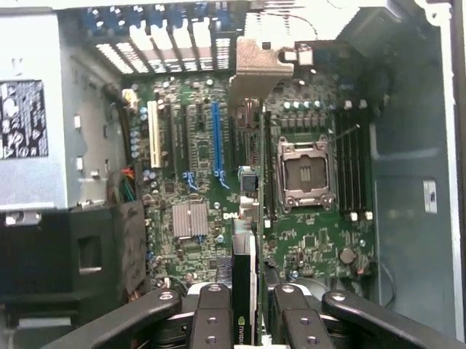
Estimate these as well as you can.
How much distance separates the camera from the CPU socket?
384 millimeters.

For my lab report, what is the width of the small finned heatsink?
44 millimeters.

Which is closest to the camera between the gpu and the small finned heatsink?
The gpu.

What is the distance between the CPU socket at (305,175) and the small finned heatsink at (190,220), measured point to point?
164 millimeters.

